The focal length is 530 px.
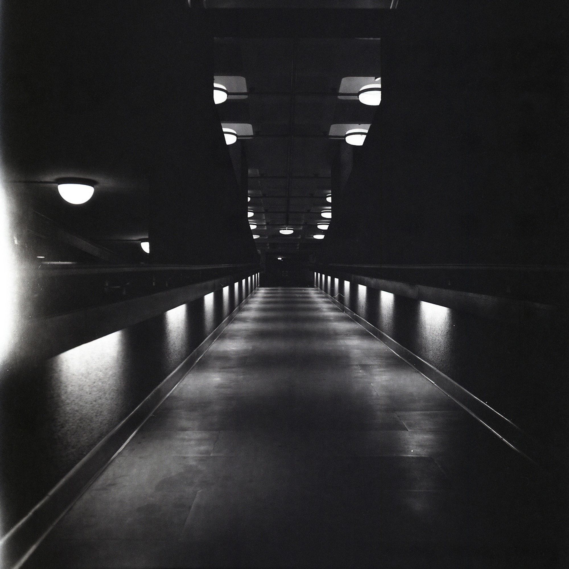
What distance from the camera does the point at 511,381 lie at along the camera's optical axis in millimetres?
3471

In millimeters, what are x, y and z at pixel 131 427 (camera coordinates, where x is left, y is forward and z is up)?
(1017, 3514, -949)

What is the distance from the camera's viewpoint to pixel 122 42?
5.82 meters

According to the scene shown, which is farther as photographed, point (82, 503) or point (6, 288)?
point (82, 503)

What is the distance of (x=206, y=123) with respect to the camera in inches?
356

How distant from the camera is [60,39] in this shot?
556 cm

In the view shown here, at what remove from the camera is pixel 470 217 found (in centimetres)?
547

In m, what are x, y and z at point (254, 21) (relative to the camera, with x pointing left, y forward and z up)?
(0.47, 8.31, 4.12)

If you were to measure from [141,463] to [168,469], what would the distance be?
217mm

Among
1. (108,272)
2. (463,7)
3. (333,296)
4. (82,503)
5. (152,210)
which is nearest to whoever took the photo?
(82,503)

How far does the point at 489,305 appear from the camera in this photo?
3619 millimetres

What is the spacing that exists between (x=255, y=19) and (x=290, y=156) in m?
7.87

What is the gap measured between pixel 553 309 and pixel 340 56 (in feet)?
26.0

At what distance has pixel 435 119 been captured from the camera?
650 centimetres

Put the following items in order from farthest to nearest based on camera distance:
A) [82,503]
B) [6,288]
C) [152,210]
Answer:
1. [152,210]
2. [82,503]
3. [6,288]

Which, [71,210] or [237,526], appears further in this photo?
[71,210]

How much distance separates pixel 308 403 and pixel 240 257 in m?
17.4

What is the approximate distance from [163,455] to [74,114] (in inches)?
233

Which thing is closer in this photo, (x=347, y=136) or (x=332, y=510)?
(x=332, y=510)

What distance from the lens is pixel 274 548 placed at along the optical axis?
6.55 ft

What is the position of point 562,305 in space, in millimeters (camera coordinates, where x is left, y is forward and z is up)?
(-1394, 2664, -105)

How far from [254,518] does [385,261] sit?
343 inches

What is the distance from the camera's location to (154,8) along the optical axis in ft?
20.1
